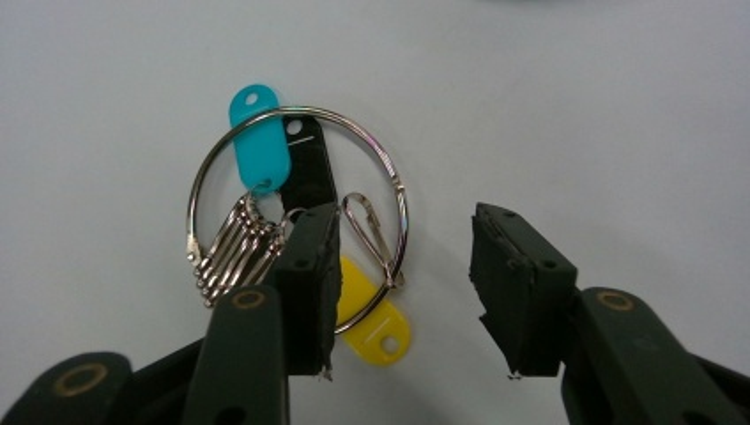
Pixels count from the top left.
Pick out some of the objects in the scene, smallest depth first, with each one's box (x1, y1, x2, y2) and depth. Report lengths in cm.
yellow plastic key tag: [338, 257, 410, 367]; 14.1 cm
silver metal clip: [341, 193, 405, 289]; 14.6 cm
black plastic key tag: [279, 117, 338, 211]; 15.0 cm
blue plastic key tag: [230, 85, 290, 195]; 15.2 cm

